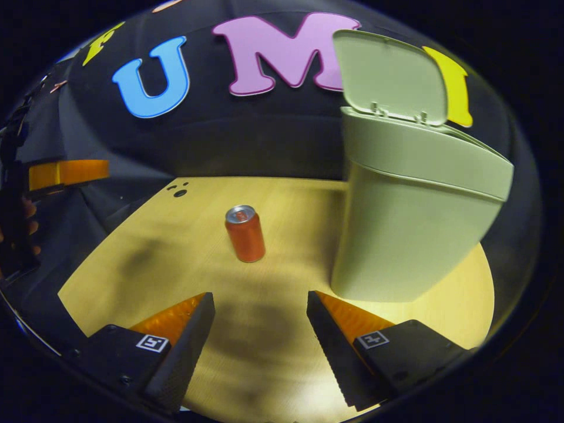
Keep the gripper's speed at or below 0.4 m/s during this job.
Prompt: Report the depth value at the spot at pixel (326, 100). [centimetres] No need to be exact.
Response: roughly 36 cm

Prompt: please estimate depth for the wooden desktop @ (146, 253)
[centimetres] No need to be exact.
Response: roughly 38 cm

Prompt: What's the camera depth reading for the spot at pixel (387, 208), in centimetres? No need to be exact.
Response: roughly 14 cm

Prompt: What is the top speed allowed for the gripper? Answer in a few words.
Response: 0.4 m/s

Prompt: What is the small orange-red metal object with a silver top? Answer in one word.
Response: Can

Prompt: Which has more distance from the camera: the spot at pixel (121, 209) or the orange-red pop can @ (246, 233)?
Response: the spot at pixel (121, 209)

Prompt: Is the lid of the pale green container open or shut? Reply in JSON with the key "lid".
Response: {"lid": "open"}

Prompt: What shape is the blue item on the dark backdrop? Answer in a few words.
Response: The letter U

